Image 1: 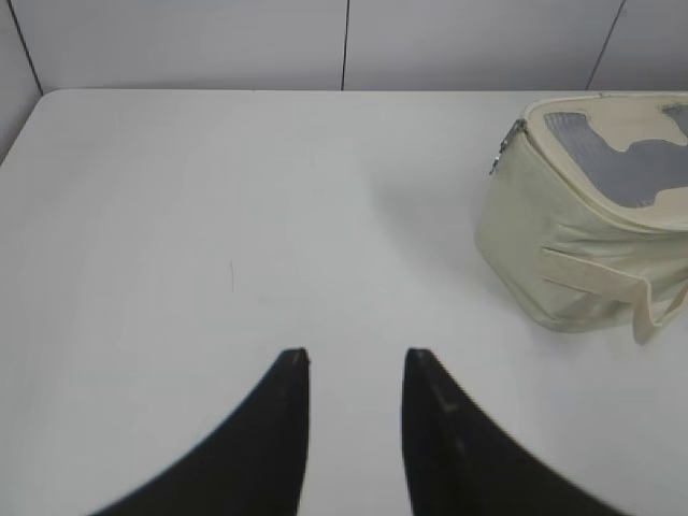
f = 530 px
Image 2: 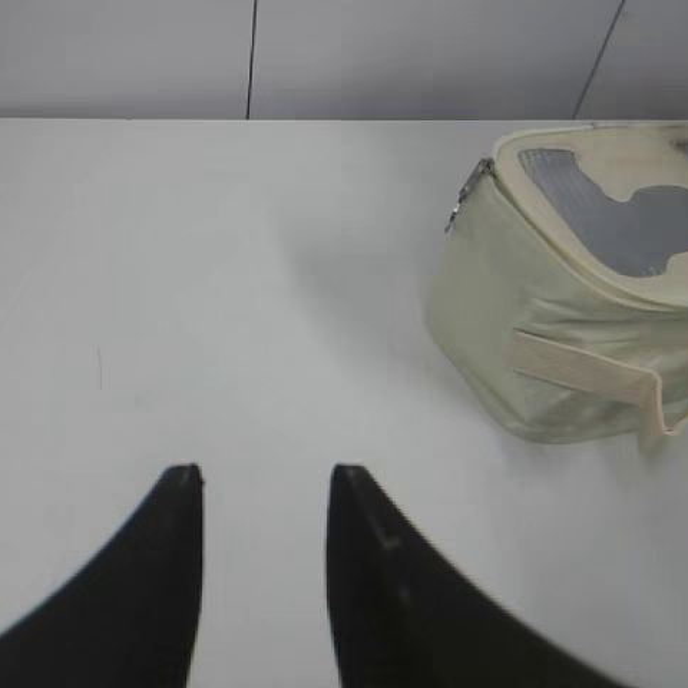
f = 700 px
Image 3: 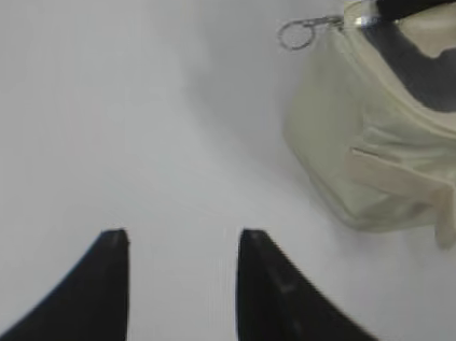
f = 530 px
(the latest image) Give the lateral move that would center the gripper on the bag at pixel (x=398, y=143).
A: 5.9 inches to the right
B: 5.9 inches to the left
A

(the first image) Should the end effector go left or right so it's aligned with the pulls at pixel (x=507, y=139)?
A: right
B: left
A

